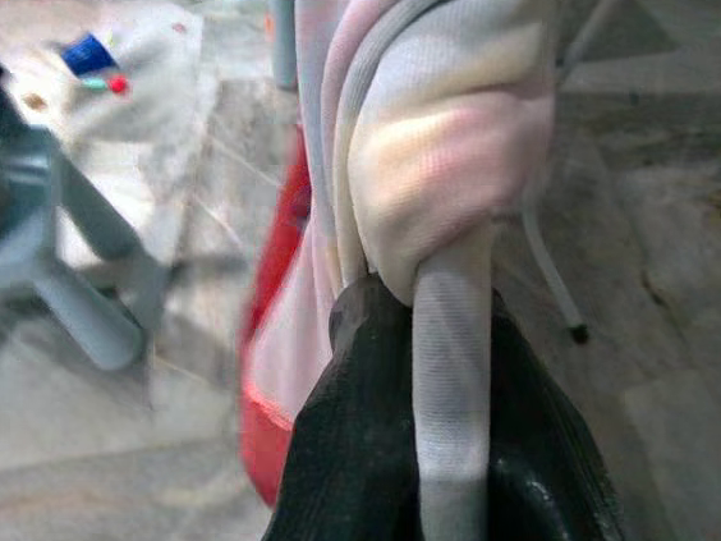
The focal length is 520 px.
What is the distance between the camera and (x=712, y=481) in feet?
2.560

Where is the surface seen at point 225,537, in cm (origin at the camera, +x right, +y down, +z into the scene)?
(-18.4, 36.5, 72.1)

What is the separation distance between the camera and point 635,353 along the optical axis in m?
0.865

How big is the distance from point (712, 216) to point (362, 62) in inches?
47.92

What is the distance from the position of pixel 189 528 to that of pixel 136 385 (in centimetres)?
24.6

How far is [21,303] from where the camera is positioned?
94.4cm

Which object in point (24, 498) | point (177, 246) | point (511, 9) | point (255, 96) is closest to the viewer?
point (511, 9)

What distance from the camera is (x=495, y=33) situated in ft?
0.195

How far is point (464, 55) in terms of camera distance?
0.060 m

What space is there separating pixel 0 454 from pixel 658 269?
1.145 meters

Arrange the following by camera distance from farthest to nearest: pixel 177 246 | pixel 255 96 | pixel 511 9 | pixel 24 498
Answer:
pixel 255 96
pixel 177 246
pixel 24 498
pixel 511 9

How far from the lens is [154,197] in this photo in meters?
1.094

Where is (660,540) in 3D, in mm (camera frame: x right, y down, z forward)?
(438, 394, 750)

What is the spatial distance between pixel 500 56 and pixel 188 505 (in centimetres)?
81.6

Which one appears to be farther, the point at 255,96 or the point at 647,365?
the point at 255,96

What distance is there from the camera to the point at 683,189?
42.73 inches

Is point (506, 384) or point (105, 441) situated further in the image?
point (105, 441)

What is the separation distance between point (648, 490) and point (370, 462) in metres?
0.896

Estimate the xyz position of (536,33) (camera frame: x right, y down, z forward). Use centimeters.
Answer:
(2.1, -2.8, 6.0)

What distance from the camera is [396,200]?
0.196ft

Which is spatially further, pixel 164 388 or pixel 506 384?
pixel 164 388

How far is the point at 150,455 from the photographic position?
789 mm

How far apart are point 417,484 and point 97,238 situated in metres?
1.023
